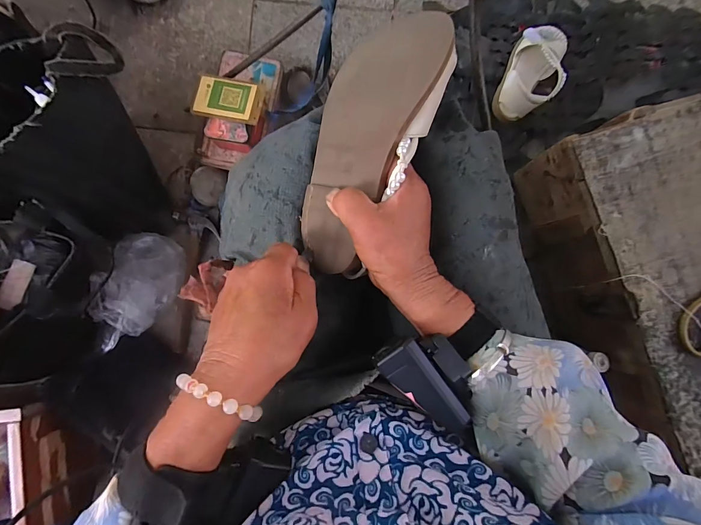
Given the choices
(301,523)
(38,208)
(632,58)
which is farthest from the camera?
(632,58)

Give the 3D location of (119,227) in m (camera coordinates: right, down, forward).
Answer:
(-0.386, -0.059, 0.590)

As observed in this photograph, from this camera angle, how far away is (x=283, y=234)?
0.975 feet

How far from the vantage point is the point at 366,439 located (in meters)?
0.240

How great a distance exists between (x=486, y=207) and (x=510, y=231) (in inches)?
1.28

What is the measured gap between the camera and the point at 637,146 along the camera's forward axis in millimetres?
468

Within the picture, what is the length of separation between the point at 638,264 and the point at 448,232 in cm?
34.1

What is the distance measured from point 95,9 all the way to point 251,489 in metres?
0.875

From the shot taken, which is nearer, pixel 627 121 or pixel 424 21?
pixel 424 21

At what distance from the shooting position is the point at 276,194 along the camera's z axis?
0.299 meters

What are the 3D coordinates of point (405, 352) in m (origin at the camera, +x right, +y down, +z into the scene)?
(0.035, 0.058, 0.228)

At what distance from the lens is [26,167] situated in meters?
0.462

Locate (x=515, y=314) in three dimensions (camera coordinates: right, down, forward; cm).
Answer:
(13.5, 4.3, 29.0)

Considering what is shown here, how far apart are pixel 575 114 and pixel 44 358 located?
3.322 feet

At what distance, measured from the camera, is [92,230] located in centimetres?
54.7

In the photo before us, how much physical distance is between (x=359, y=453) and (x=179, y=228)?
57.4 centimetres

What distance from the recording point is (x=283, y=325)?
22.6 centimetres

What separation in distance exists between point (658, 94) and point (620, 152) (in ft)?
0.991

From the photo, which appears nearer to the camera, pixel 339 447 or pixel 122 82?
pixel 339 447

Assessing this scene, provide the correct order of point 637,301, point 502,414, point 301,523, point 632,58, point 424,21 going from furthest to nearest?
1. point 632,58
2. point 637,301
3. point 424,21
4. point 502,414
5. point 301,523

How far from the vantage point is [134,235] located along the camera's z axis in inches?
24.33

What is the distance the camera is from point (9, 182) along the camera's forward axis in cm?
45.6
